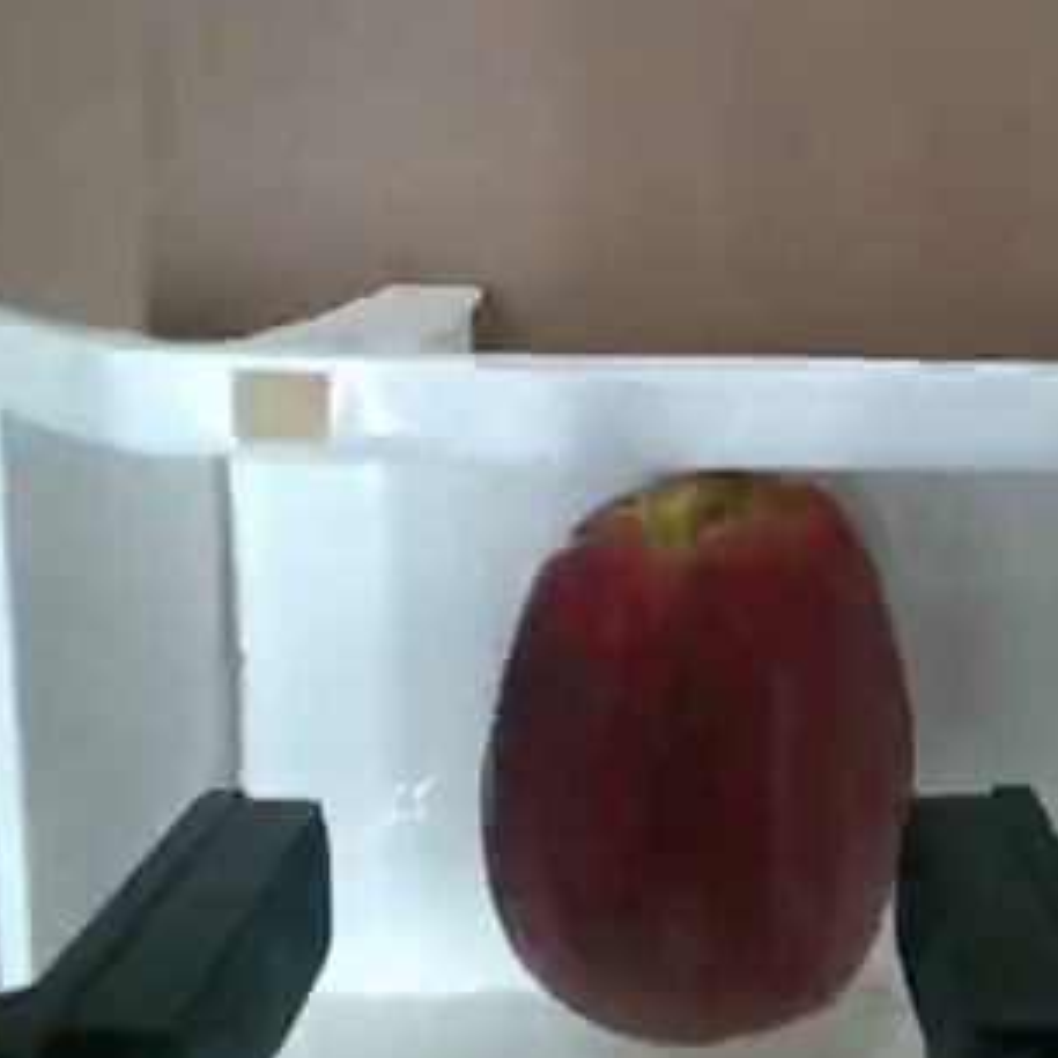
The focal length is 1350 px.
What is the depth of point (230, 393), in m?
0.137
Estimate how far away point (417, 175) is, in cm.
24.2
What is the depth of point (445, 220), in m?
0.243
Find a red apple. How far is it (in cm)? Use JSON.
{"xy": [702, 737], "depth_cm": 18.7}
